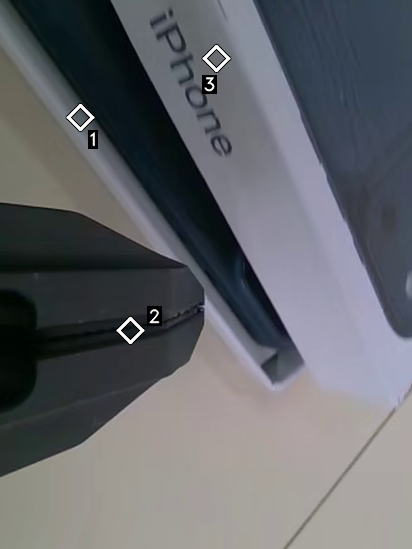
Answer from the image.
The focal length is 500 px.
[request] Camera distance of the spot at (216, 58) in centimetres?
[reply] Approx. 9.0 cm.
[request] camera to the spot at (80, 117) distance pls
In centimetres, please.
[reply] Approx. 11.0 cm.
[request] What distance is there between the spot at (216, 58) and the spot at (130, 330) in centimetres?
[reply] Approx. 5.3 cm.
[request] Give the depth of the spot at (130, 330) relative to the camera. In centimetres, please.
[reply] Approx. 7.2 cm.
